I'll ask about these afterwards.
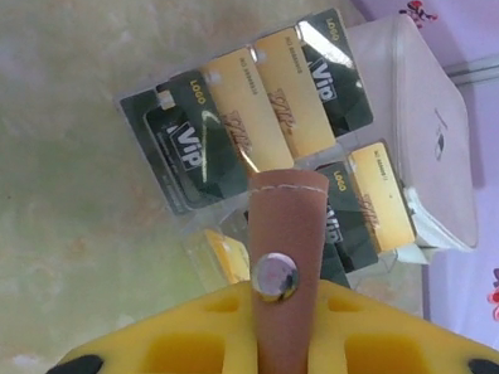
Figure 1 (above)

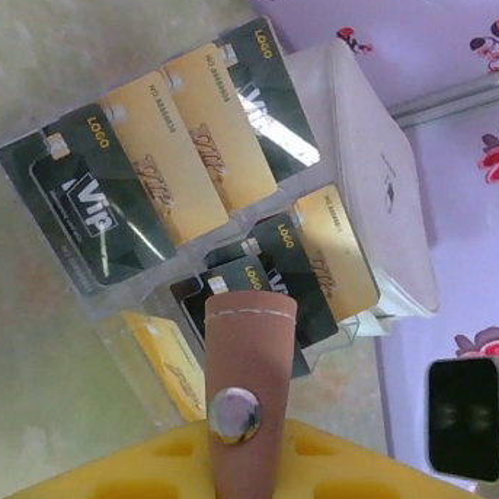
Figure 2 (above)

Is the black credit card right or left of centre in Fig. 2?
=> Left
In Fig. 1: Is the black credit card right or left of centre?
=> Right
